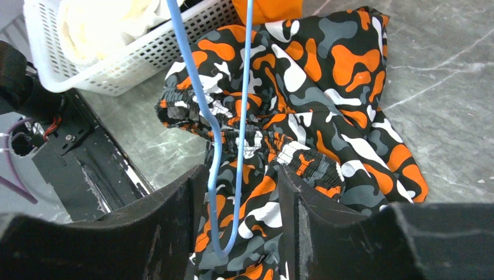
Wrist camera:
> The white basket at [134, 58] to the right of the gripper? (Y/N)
N.
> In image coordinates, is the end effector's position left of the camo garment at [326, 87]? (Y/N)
Y.
